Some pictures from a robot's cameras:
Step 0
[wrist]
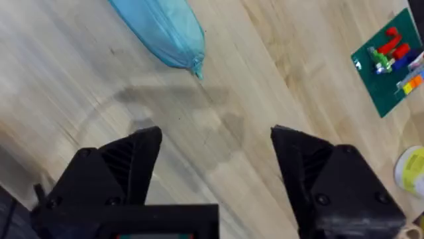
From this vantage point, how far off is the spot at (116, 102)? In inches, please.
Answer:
14.5
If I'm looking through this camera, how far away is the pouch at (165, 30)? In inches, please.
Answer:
11.3
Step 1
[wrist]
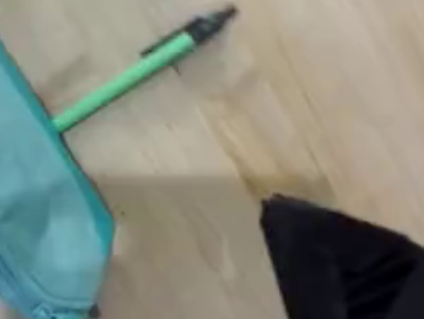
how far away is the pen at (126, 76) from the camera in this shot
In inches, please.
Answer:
14.9
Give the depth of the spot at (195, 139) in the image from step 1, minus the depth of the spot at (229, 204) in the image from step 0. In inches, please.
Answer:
-2.3
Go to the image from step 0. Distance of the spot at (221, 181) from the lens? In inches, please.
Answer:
17.3
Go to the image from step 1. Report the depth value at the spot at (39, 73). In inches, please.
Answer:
14.8
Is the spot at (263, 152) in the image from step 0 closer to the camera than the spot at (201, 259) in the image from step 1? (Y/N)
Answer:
N
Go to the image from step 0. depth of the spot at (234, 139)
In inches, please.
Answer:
17.1
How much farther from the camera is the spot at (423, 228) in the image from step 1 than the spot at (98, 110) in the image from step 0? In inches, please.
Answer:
2.4
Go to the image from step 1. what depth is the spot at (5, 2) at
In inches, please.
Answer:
14.7
